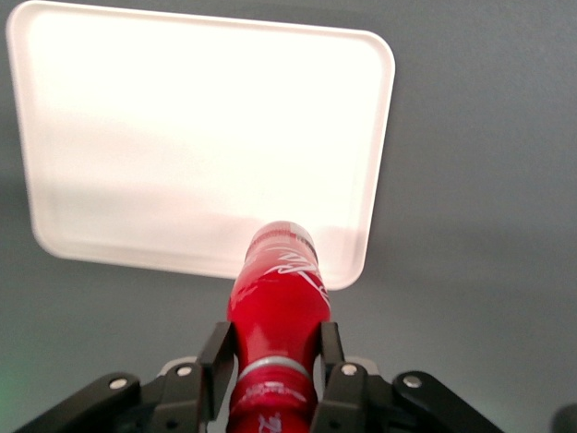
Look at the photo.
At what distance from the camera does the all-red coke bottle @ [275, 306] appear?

15.7 cm, roughly.

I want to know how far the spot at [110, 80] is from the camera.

About 36.6 cm.

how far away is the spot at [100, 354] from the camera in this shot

46.4 cm from the camera.

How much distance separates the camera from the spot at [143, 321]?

The camera is 44.6 cm from the spot at [143, 321].

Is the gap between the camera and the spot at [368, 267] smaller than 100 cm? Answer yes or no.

yes

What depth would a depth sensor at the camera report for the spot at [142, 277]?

Its depth is about 42.9 cm.

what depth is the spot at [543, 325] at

41.1 cm or so.

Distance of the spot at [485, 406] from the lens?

Depth: 44.8 cm.

